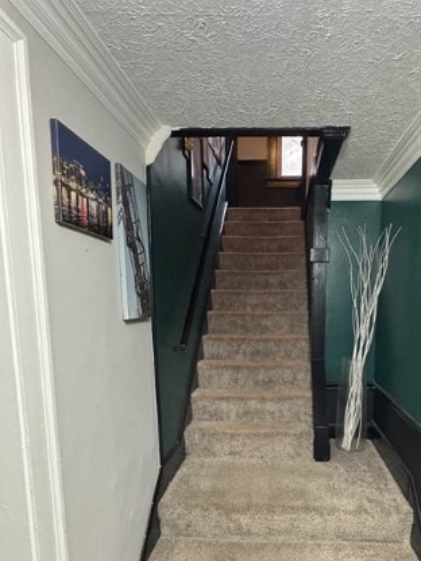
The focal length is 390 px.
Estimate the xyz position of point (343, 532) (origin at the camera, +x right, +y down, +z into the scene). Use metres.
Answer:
(0.65, 1.25, 1.65)

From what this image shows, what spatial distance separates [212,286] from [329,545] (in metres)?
2.53

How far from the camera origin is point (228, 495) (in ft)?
6.24

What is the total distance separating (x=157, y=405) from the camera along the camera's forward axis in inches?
82.4

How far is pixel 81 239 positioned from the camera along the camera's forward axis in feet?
4.70

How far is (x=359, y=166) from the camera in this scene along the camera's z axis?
262 centimetres

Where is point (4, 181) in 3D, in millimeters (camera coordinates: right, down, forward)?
(-471, -208, 1085)

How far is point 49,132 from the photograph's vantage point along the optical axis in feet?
4.36

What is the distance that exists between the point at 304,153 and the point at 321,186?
2.53 m

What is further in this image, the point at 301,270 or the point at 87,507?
the point at 301,270

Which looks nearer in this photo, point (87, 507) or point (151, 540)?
point (87, 507)

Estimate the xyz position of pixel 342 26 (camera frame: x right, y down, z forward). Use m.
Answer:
(0.41, -0.72, 1.29)

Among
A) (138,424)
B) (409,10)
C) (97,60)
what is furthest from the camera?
(138,424)

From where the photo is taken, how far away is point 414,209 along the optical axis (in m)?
2.13

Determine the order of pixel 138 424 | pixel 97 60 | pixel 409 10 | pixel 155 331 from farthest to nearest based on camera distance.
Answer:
pixel 155 331, pixel 138 424, pixel 97 60, pixel 409 10

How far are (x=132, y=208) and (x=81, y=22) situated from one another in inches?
26.8

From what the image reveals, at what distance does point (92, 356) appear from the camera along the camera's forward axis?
1428 mm

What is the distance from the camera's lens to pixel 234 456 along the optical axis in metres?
2.35

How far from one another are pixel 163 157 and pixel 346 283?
61.6 inches

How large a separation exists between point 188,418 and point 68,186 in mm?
1764

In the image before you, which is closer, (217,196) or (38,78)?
(38,78)

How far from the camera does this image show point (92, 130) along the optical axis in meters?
1.62

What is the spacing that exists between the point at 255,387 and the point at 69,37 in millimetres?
2193
